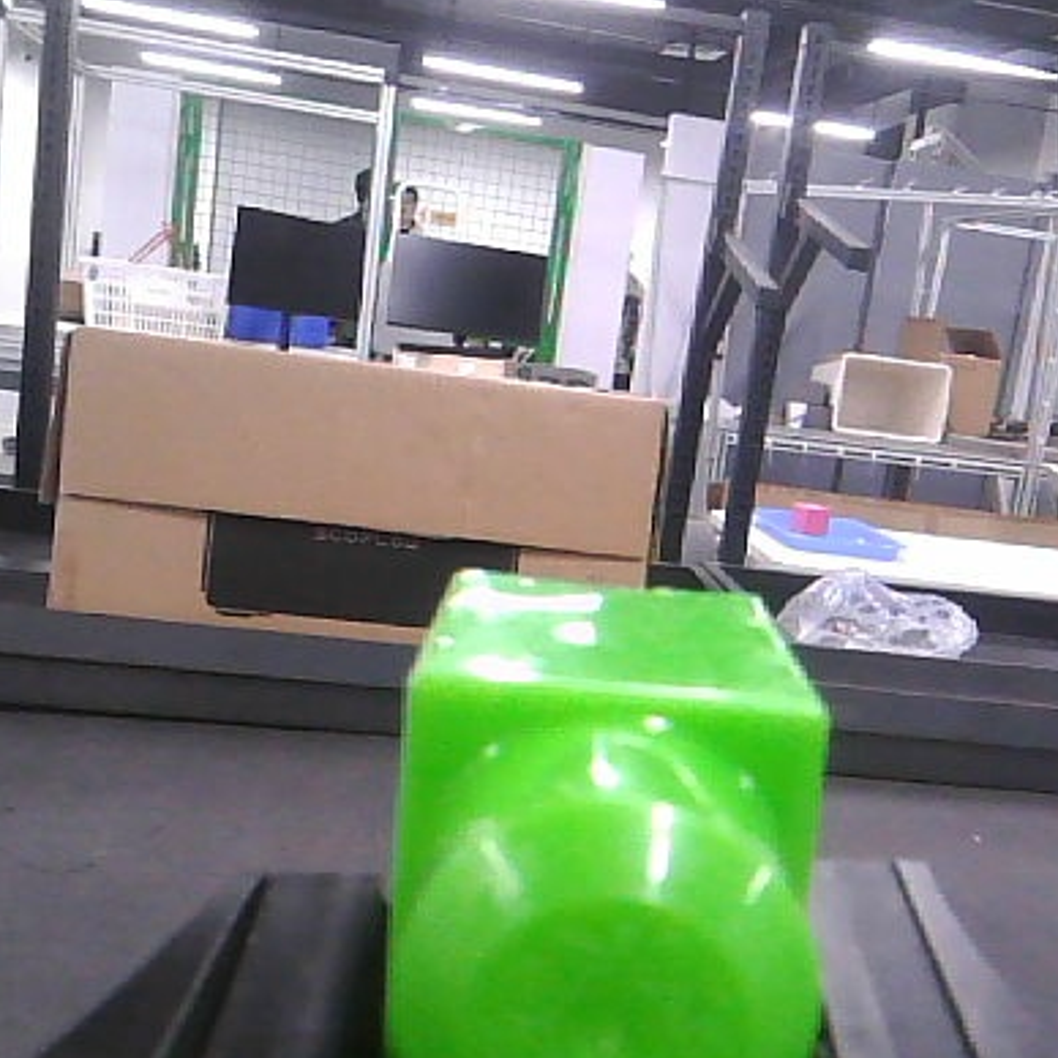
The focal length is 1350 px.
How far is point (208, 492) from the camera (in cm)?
102.4
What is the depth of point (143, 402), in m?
1.011
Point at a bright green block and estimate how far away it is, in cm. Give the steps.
Location: (606, 999)
Edges: (393, 928), (810, 945)
Apparent span = sqrt((810 - 393)^2 + (945 - 928)^2) = 417 px
Real span ≈ 2.8 cm
Depth = focal length * real span / apparent span = 1350 * 2.8 / 417 = 9.1 cm
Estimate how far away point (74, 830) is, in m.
0.835
